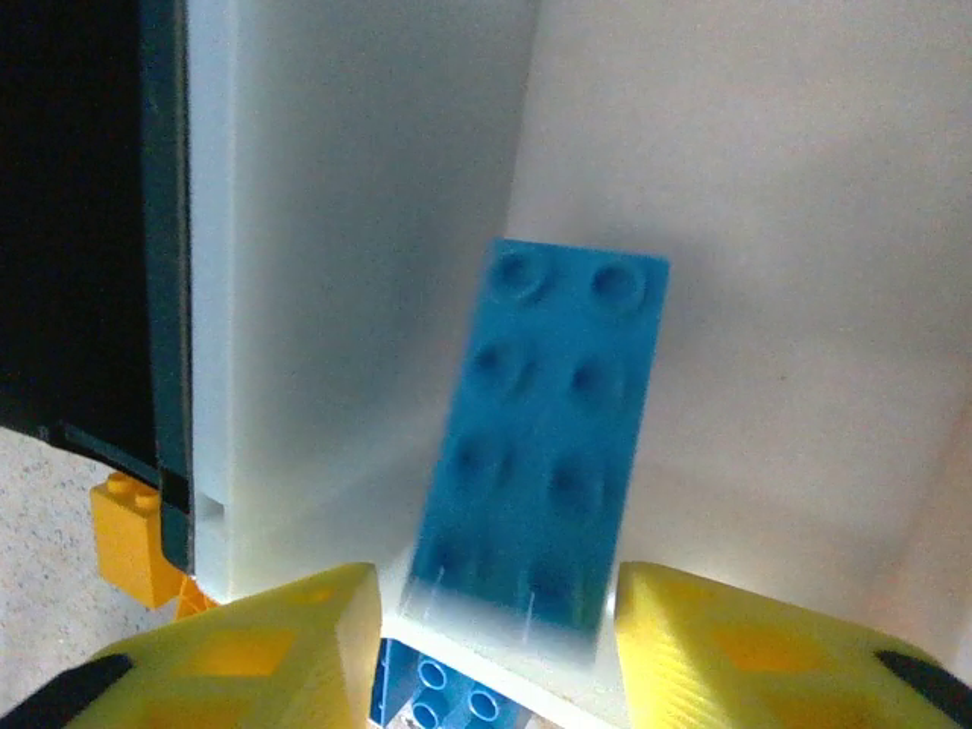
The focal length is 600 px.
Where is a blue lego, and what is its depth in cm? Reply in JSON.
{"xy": [524, 508], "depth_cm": 9.8}
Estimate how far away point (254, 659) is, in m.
0.071
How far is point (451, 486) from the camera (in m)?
0.100
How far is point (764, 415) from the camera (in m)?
0.128
